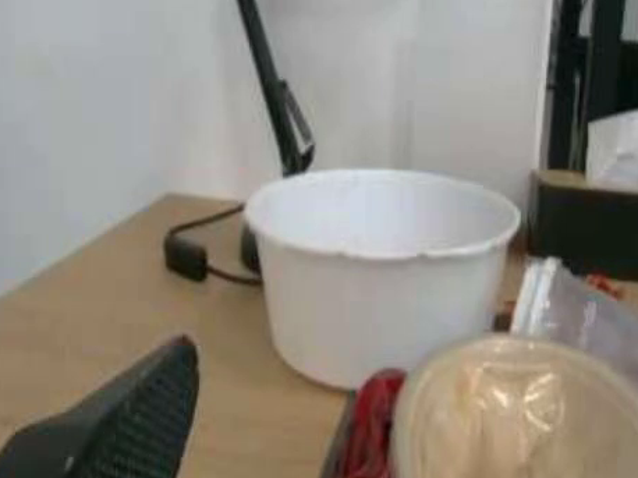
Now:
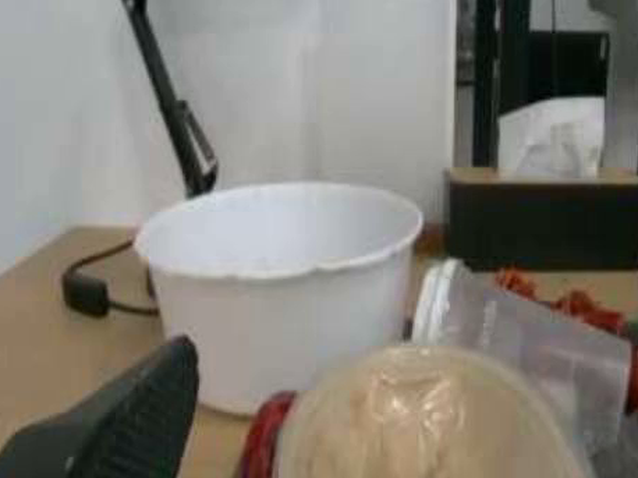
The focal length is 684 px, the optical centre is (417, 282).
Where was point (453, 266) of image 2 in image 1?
[554, 265]
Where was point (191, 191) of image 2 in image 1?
[288, 169]
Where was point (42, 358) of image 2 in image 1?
[148, 315]
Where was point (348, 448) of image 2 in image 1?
[453, 429]
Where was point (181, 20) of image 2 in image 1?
[284, 5]
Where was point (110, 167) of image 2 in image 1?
[207, 141]
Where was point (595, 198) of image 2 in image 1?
out of view
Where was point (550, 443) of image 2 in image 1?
out of view
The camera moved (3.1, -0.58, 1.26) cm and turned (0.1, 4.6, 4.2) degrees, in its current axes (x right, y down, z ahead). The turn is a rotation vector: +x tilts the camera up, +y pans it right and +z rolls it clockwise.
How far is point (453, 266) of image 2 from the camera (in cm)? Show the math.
In image 1: (554, 265)
Lens distortion: small
Corrected for the turn = (554, 265) rotated by (-0.1, -4.6, -4.2) degrees = (496, 259)
Parallax in x = 496 − 453 = 43 px
Pixels from centre = 496 − 417 = 79 px
Depth = (focal length × move right − pixels from centre × move ahead) / parallax = (684 × 3.1 − 79 × 1.26) / 43 = (2120.4 − 99.54) / 43 = 2020.86 / 43 = 47.0 cm
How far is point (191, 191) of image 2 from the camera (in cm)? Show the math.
In image 1: (288, 169)
Lens distortion: small, but non-square pixels can throw off triangulation
Depth ≈ 69.9 cm
